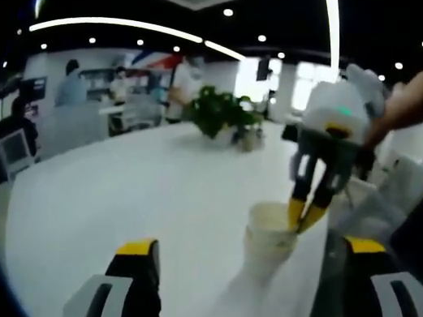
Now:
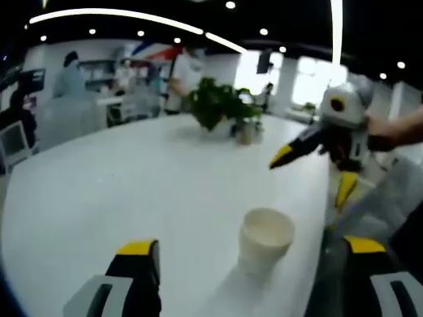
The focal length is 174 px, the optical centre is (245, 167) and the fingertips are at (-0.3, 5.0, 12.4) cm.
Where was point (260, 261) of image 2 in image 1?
[264, 263]
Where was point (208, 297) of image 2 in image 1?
[211, 301]
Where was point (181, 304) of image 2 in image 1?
[184, 307]
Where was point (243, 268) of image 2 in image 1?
[248, 272]
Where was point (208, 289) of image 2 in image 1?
[211, 293]
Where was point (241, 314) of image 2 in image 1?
out of view
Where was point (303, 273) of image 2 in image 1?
[307, 276]
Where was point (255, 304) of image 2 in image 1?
[260, 307]
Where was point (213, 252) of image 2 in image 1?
[216, 256]
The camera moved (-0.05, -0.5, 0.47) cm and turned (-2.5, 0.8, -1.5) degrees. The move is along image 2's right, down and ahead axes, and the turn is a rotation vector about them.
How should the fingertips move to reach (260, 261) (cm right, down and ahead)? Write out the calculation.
In image 1: (264, 263)
Lens distortion: too large to triangulate
Depth ≈ 20.5 cm
Right of the camera ≈ 1.9 cm
Down from the camera ≈ 12.4 cm
Offset = (right, down, depth) − fingertips = (1.9, 12.4, 20.5) − (-0.3, 5.0, 12.4) = (2.2, 7.4, 8.1) cm
If I closed now, would that point be between the fingertips? no
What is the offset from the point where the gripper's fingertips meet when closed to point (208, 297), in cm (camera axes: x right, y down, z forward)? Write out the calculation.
In image 1: (211, 301)
Lens distortion: too large to triangulate
Depth ≈ 20.2 cm
Right of the camera ≈ -5.6 cm
Down from the camera ≈ 19.6 cm
Offset = (right, down, depth) − fingertips = (-5.6, 19.6, 20.2) − (-0.3, 5.0, 12.4) = (-5.3, 14.6, 7.8) cm
If I closed now, would that point be between the fingertips? no
